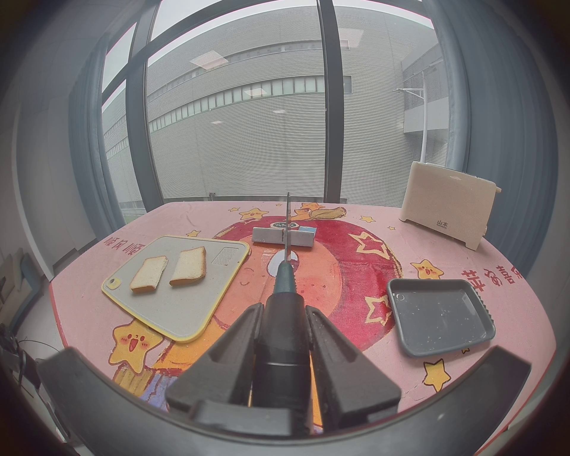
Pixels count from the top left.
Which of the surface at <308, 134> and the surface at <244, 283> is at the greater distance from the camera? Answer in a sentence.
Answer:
Looking at the surface at <308, 134> and the surface at <244, 283>, the one further back is the surface at <308, 134>.
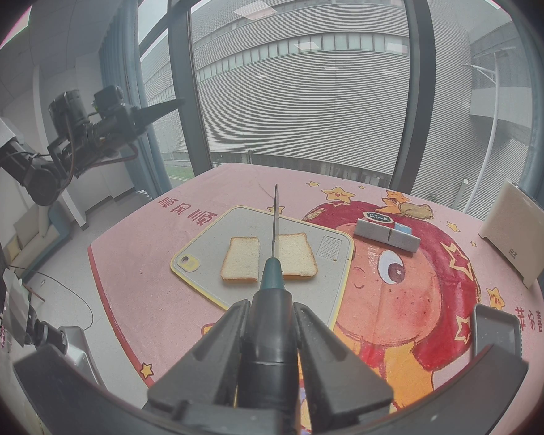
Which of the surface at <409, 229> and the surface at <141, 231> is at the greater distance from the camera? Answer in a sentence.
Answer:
Looking at the surface at <409, 229> and the surface at <141, 231>, the one further back is the surface at <141, 231>.
